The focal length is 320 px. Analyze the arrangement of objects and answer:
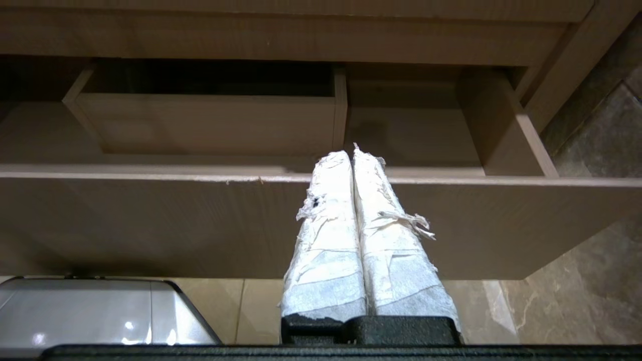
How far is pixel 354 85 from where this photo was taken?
69.4 cm

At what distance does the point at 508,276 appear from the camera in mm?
508

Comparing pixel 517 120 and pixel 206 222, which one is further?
pixel 517 120

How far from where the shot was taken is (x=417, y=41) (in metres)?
0.44

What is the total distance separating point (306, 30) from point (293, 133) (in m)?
0.17

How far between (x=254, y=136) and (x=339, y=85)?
16.9 cm

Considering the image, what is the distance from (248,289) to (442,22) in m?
0.64

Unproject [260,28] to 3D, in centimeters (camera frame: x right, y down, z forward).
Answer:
(-8.4, -20.5, 42.8)

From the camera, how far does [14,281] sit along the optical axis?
0.47 m

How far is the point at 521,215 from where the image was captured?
1.138ft

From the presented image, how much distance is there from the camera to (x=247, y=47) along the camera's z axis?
0.45 meters

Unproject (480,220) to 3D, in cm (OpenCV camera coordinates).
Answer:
(17.4, 4.4, 35.2)

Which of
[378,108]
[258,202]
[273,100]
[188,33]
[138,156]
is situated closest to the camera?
[258,202]

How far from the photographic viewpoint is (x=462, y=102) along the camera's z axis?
0.66 meters

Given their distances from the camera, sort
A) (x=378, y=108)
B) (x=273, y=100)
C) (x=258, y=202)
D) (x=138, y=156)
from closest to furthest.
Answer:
1. (x=258, y=202)
2. (x=273, y=100)
3. (x=138, y=156)
4. (x=378, y=108)

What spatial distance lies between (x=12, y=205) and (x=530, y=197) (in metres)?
0.52

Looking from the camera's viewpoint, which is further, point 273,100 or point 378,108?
point 378,108

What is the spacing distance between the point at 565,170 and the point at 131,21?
710 millimetres

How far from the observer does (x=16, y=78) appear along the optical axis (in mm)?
673

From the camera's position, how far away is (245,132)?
1.801 ft

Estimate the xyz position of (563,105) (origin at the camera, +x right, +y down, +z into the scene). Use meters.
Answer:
(0.415, -0.132, 0.548)

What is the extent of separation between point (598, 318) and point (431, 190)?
422mm

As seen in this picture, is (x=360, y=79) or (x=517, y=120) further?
(x=360, y=79)
